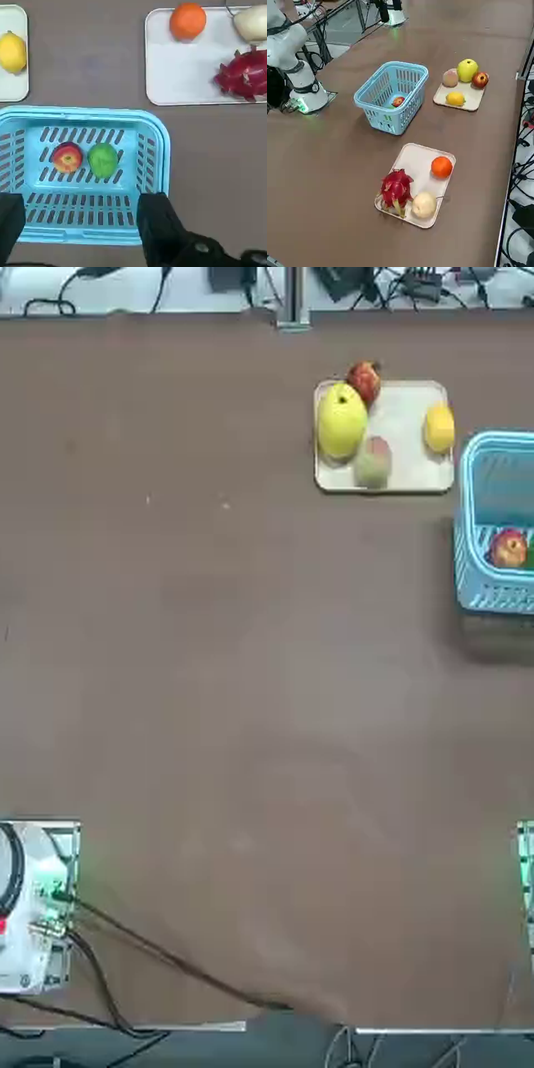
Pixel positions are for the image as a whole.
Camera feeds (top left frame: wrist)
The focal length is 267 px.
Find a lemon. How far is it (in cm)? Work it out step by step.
Location: (11, 51)
Endpoints: (11, 31), (11, 73)
Span in pixels = 73 - 31 = 42 px
True span ≈ 8.9 cm
Depth = focal length * true span / span in pixels = 267 * 8.9 / 42 = 56.6 cm
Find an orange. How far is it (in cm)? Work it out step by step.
Location: (187, 19)
Endpoints: (169, 22), (206, 22)
Span in pixels = 206 - 169 = 37 px
True span ≈ 7.3 cm
Depth = focal length * true span / span in pixels = 267 * 7.3 / 37 = 52.7 cm
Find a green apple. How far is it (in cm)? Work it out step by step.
Location: (102, 158)
Endpoints: (102, 143), (102, 178)
Span in pixels = 178 - 143 = 35 px
True span ≈ 7.5 cm
Depth = focal length * true span / span in pixels = 267 * 7.5 / 35 = 57.2 cm
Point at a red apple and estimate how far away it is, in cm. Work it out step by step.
Location: (67, 156)
Endpoints: (56, 169), (78, 147)
Span in pixels = sqrt((78 - 56)^2 + (169 - 147)^2) = 31 px
True span ≈ 6.5 cm
Depth = focal length * true span / span in pixels = 267 * 6.5 / 31 = 56.0 cm
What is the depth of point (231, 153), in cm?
62.3
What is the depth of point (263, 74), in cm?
52.4
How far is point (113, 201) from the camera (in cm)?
58.1
